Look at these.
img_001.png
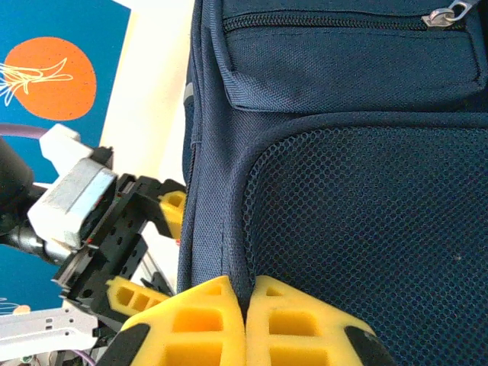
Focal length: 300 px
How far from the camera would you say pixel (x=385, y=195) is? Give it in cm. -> Approximately 10.6 centimetres.
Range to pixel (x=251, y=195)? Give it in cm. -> 9.0 centimetres from the camera.
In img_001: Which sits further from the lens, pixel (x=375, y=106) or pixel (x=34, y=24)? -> Pixel (x=34, y=24) is farther.
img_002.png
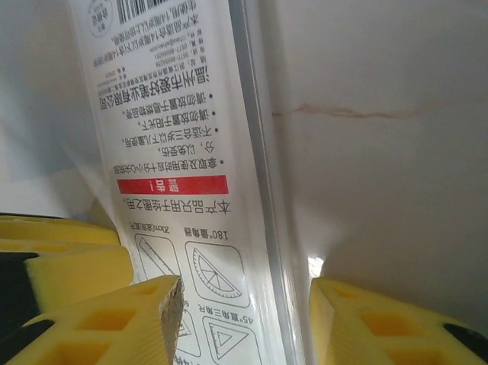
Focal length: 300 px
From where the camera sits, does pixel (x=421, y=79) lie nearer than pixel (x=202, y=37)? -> Yep.
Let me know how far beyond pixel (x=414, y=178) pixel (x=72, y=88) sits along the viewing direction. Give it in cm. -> Pixel (x=72, y=88) sits 6.6 centimetres further back.
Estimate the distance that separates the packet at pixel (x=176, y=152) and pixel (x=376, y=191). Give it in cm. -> Estimated: 6.3 centimetres.
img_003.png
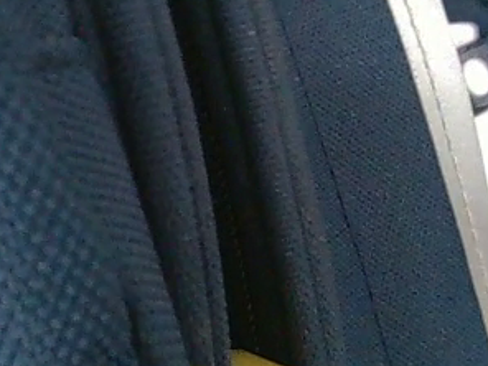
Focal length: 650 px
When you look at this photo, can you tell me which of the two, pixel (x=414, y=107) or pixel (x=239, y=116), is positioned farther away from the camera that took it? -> The more distant is pixel (x=414, y=107).
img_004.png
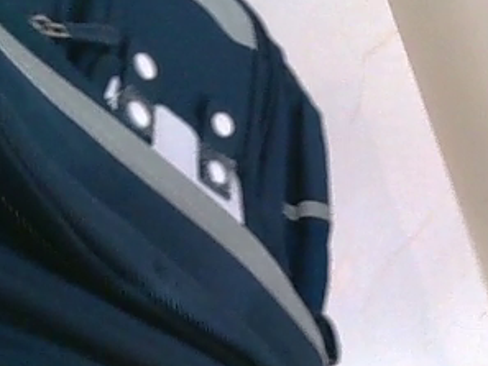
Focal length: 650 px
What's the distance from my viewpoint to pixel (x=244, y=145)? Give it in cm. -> 41.9 centimetres or so.
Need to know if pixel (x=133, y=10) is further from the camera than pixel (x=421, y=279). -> Nope.
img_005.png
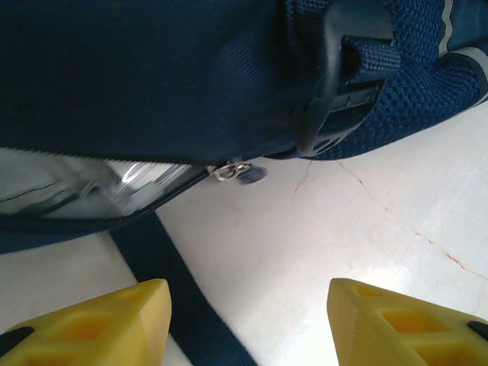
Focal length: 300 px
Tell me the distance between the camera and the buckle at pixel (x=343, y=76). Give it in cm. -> Depth: 6.9 centimetres.
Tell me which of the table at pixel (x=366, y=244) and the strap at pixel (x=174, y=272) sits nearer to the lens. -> The strap is nearer.
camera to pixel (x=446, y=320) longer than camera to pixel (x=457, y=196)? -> Nope.
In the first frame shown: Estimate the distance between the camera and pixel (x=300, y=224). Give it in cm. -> 10.3 centimetres.
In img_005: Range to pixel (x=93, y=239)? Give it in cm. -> It's roughly 15.3 centimetres from the lens.
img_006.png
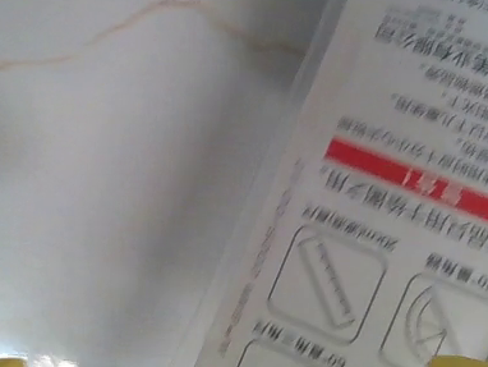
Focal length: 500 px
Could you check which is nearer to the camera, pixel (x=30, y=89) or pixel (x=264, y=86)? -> Pixel (x=30, y=89) is the nearer one.
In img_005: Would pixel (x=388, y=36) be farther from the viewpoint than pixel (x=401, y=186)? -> Nope.
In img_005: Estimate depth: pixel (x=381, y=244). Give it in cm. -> About 18.0 centimetres.
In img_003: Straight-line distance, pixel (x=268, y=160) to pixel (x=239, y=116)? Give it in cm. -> 0.7 centimetres or so.
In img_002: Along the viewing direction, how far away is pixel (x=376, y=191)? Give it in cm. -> Maybe 7.5 centimetres.
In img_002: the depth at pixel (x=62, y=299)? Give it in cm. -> It's 9.0 centimetres away.
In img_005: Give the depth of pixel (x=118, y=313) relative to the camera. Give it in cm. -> Pixel (x=118, y=313) sits about 7.0 centimetres away.
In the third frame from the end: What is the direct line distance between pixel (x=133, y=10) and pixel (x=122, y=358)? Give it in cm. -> Roughly 30.1 centimetres.
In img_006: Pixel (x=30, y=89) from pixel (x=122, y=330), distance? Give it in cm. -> It's about 8.3 centimetres.
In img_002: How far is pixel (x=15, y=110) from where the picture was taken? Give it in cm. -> It's roughly 17.5 centimetres from the lens.
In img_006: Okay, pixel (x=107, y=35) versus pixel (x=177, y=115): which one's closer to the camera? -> Pixel (x=107, y=35) is closer to the camera.
